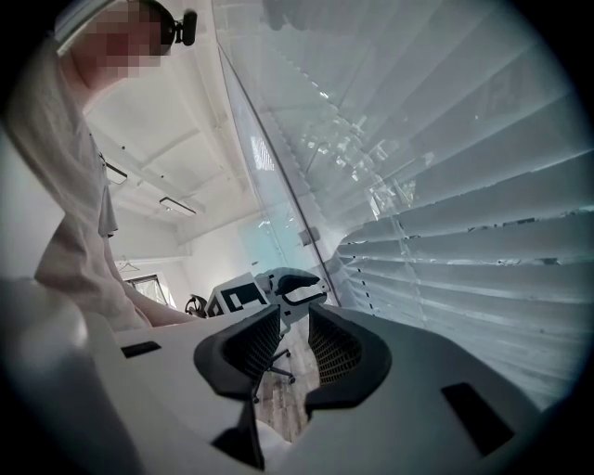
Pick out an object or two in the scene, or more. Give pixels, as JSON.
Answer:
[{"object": "blinds", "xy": [465, 231]}]

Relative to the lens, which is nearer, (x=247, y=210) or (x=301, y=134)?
(x=301, y=134)

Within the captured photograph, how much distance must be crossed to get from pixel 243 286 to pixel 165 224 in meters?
5.406

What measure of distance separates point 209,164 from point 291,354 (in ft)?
12.661

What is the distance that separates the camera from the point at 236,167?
3291mm

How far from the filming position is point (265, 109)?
0.864 feet

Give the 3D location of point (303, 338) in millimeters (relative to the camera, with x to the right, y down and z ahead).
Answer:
(88, 1351, 1607)

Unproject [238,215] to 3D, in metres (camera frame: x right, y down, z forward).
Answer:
(-1.929, -0.672, 4.500)

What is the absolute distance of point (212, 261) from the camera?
162.90 inches

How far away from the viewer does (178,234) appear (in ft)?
13.438

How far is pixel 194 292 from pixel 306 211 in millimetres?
5341

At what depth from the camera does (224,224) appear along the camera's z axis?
4380 millimetres

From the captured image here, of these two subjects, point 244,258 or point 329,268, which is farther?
point 244,258

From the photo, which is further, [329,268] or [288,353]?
[288,353]

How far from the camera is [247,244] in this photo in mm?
4380

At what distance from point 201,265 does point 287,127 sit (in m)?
5.078

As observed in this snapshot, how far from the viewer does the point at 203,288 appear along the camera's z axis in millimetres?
3953

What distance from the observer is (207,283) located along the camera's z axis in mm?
4000
